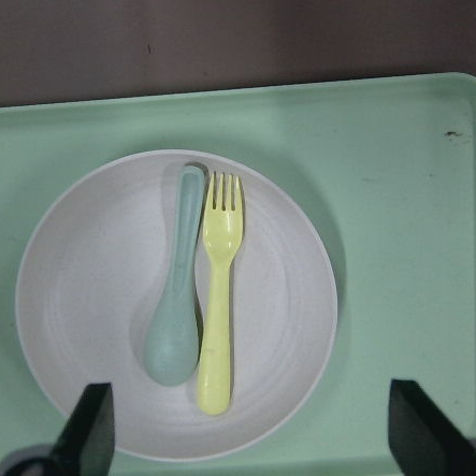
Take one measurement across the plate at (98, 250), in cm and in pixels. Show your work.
True span ≈ 19.7 cm
Opposite edges: (44, 217), (311, 391)
Span in pixels = √((311 - 44)² + (391 - 217)²) = 319 px
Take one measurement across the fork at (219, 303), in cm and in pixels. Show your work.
True span ≈ 15.0 cm
Opposite edges: (215, 414), (224, 187)
Span in pixels = √((224 - 215)² + (414 - 187)²) = 227 px
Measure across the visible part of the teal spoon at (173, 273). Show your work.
True span ≈ 13.3 cm
Opposite edges: (170, 385), (177, 186)
Span in pixels = √((177 - 170)² + (385 - 186)²) = 199 px
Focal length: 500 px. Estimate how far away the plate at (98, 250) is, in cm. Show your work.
Depth = focal length × true span / span in pixels = 500 × 19.7 / 319 = 30.9 cm
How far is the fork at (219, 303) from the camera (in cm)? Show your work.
Depth = focal length × true span / span in pixels = 500 × 15.0 / 227 = 33.0 cm
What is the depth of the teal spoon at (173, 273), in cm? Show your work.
Depth = focal length × true span / span in pixels = 500 × 13.3 / 199 = 33.4 cm
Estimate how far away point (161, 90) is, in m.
0.31
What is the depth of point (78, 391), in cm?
32.6
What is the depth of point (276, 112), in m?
0.32
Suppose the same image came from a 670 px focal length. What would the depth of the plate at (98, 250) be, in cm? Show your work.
Depth = focal length × true span / span in pixels = 670 × 19.7 / 319 = 41.4 cm
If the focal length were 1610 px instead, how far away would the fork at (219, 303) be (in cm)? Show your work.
Depth = focal length × true span / span in pixels = 1610 × 15.0 / 227 = 106.4 cm
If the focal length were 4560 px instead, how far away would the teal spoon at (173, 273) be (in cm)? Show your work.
Depth = focal length × true span / span in pixels = 4560 × 13.3 / 199 = 304.8 cm
